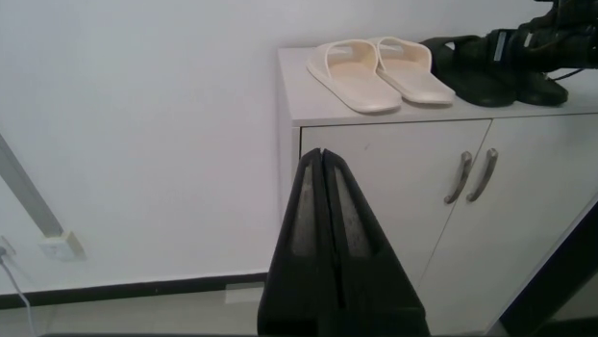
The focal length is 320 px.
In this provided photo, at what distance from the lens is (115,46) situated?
1.697 ft

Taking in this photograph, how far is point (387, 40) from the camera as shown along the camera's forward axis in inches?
16.37

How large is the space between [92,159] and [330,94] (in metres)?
0.523

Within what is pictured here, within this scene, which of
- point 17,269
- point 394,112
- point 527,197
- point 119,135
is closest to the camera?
point 394,112

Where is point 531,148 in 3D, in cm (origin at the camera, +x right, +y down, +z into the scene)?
(30.5, -2.6, 41.1)

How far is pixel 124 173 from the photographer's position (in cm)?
65.6

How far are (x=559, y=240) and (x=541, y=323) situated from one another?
33.0 cm

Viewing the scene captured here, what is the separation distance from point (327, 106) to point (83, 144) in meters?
0.520

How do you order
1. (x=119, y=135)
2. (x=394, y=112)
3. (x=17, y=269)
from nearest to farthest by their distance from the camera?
(x=394, y=112) < (x=119, y=135) < (x=17, y=269)

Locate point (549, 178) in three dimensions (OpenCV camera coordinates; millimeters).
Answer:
(360, 15, 450)

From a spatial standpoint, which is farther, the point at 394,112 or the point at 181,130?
the point at 181,130

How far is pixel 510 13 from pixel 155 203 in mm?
826

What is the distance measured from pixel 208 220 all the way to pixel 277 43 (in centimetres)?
44.7

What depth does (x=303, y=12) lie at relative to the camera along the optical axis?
534 millimetres

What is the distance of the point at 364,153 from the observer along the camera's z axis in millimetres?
370

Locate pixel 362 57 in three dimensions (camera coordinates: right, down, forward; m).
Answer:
(0.084, -0.147, 0.417)

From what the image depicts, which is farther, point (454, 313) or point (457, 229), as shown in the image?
point (454, 313)

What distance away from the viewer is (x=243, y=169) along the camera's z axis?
0.689 meters

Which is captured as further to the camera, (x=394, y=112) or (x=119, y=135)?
(x=119, y=135)

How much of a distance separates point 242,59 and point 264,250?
518mm

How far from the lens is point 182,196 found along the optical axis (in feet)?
2.333

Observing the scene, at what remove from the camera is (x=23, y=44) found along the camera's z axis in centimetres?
49.9

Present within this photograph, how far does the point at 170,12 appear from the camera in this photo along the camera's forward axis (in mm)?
503
